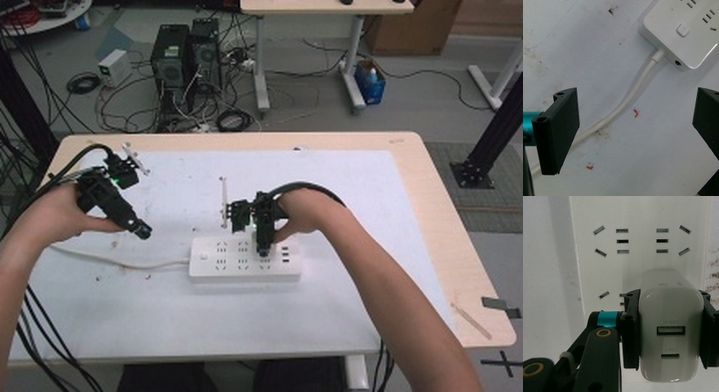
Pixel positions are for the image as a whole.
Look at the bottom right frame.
Q1. Report the point-to-point distance between the white USB charger @ (670, 339) and point (530, 303). Give it in centimetres.
A1. 13.4 centimetres

Q2. Along the viewing direction, how far away is the white USB charger @ (670, 339)? Give it in centimetres.
A2. 8.2 centimetres

Q3. Given point (643, 318) and point (659, 215), return the one farther from the camera.
A3. point (659, 215)

Q4. Please compare point (594, 225) and point (633, 323) and say which is nearer to the camera.
A4. point (633, 323)

Q5. So how far is point (614, 254) from point (643, 318)? Give it in centimetres.
A5. 5.4 centimetres

Q6. Based on this photo, what's the distance between point (633, 323) and point (659, 266)? Give it in centimetres.
A6. 5.6 centimetres

